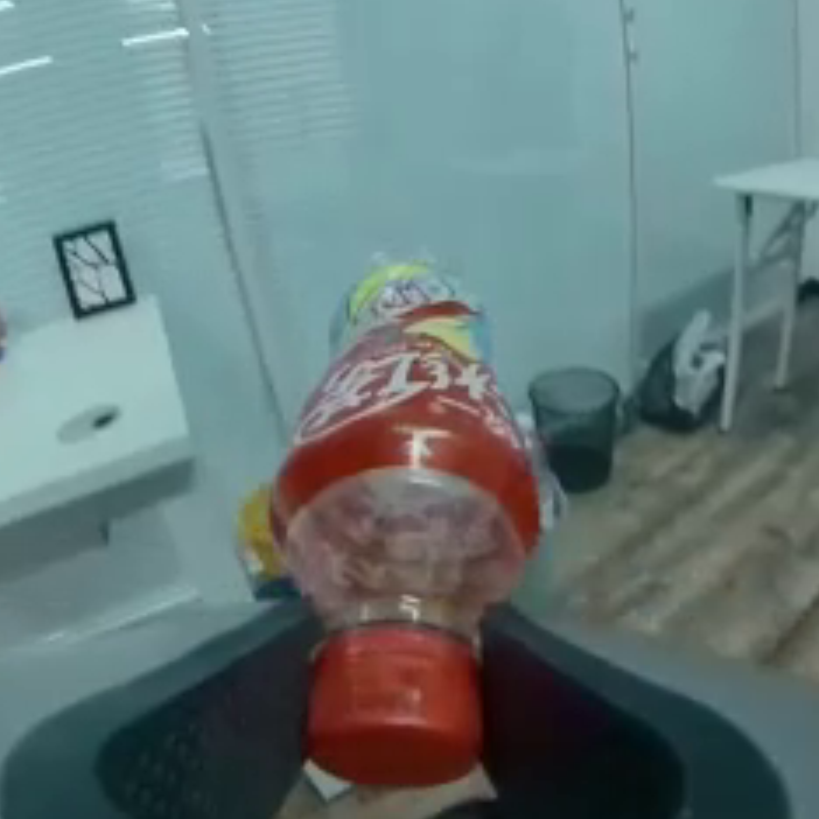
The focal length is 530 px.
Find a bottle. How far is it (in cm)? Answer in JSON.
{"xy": [407, 484], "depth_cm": 10.8}
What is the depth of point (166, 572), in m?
1.075
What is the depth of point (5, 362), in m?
0.681
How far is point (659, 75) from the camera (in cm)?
132.1
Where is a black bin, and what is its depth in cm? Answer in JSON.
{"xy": [579, 404], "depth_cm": 136.8}
